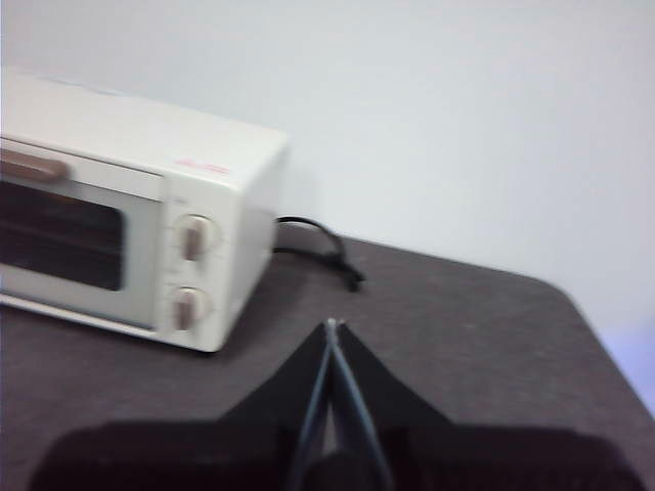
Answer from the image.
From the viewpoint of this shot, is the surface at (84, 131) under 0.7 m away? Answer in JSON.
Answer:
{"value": true}
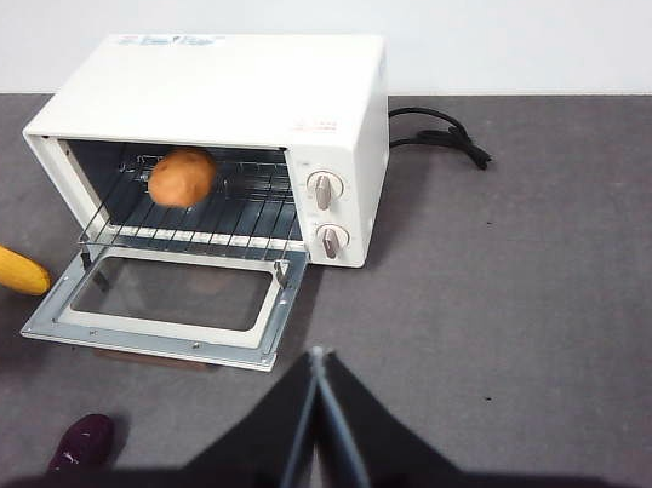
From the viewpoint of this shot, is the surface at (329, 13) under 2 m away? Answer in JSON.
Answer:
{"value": true}
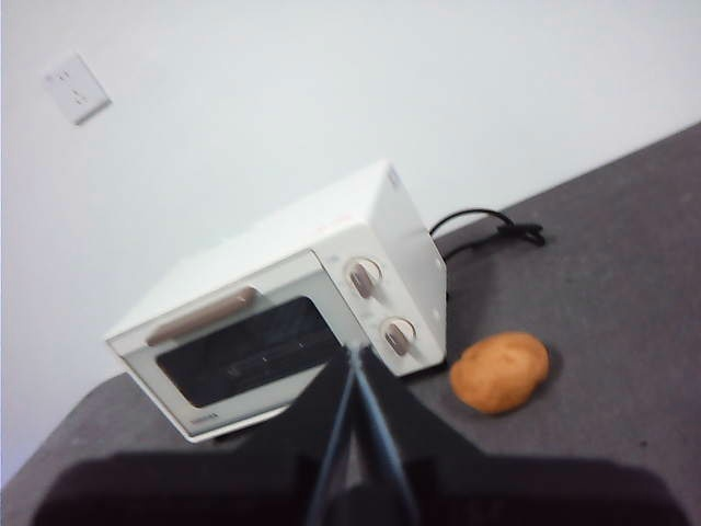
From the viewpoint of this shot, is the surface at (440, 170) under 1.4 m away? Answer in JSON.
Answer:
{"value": true}
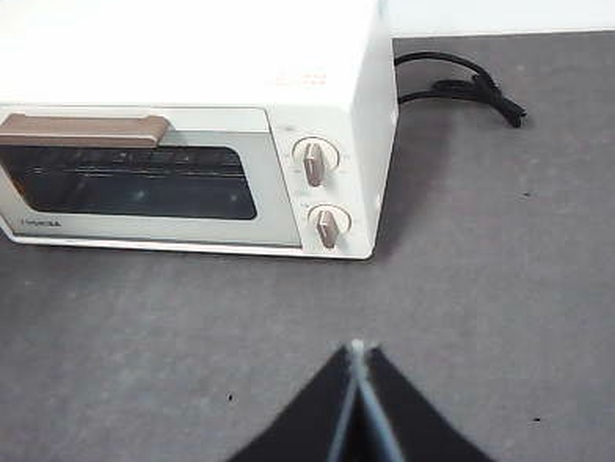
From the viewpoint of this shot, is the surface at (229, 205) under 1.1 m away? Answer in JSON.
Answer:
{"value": true}
